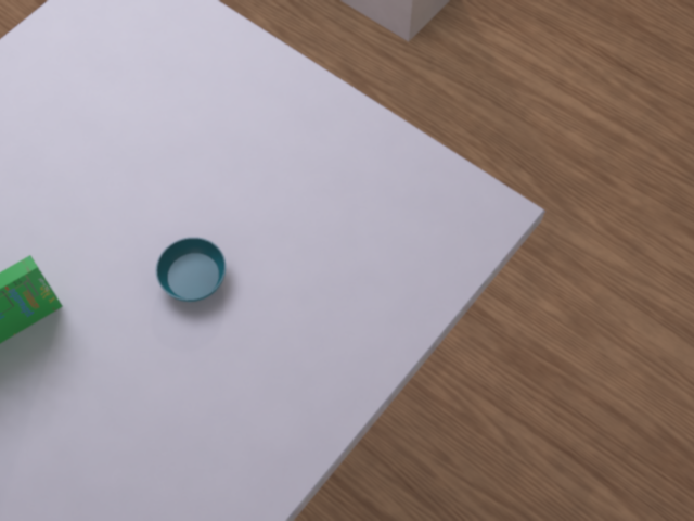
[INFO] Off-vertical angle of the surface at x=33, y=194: 90°
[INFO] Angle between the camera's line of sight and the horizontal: 63°
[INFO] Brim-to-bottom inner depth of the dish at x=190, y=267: 1 inch
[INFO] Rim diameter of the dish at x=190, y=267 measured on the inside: 3 inches
